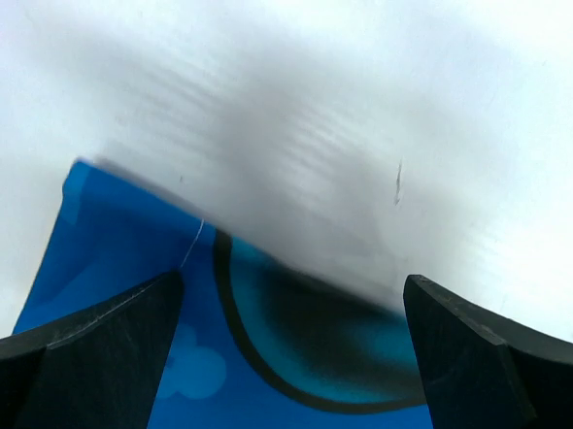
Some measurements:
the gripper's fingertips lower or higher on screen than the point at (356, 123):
lower
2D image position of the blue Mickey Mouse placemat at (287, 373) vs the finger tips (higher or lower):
lower
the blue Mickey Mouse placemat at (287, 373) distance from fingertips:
4.5 centimeters
